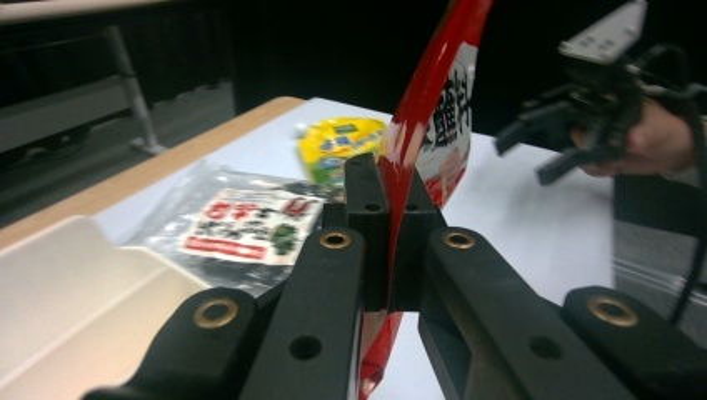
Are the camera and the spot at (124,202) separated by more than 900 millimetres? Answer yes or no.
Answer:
No
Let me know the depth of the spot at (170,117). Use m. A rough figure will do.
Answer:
About 2.24 metres
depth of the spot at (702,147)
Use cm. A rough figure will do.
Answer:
About 34 centimetres
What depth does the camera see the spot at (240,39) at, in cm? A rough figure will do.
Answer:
About 146 centimetres
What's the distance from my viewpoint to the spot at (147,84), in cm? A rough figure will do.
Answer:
About 230 centimetres
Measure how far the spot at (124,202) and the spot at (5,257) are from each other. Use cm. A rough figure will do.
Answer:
About 21 centimetres
